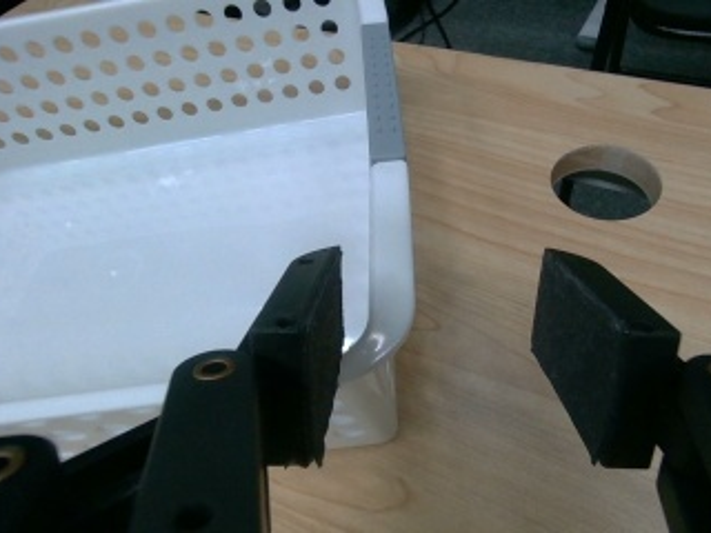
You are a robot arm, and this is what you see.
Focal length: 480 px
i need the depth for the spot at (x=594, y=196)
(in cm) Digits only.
23.9
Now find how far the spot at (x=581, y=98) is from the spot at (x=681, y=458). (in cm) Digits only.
23.6
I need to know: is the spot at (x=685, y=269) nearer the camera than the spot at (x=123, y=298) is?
Yes.
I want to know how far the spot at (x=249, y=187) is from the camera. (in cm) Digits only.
26.3
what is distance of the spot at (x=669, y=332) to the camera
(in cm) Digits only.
6.8
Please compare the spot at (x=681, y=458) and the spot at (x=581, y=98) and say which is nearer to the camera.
spot at (x=681, y=458)
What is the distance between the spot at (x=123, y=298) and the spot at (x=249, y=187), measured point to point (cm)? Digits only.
8.3
